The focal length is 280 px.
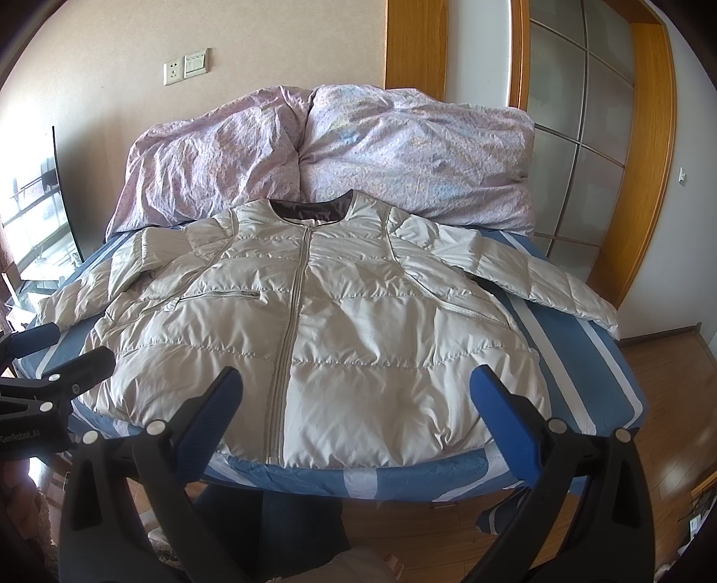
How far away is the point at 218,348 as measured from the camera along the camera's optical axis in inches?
9.49

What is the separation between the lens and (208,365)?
0.726ft

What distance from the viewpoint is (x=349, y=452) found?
183mm

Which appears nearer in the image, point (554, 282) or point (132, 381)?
point (132, 381)

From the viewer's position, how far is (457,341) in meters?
0.264

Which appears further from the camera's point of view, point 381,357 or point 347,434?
point 381,357

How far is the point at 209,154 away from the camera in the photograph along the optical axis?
535 millimetres

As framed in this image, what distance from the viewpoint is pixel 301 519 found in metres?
0.292

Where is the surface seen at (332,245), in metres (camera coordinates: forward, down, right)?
(0.464, -0.080, -0.042)

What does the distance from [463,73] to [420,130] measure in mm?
281

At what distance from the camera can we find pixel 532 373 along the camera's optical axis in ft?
0.715

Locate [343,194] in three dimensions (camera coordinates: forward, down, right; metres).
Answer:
(0.583, -0.218, -0.030)

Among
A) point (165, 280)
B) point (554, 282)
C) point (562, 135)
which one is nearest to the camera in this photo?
point (165, 280)

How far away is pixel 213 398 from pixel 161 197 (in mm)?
703

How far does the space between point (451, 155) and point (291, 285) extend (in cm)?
45.7

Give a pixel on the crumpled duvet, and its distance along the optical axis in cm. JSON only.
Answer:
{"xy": [359, 157], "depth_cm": 57.7}

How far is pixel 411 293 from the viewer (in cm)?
33.9

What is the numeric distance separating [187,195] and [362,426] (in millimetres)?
652
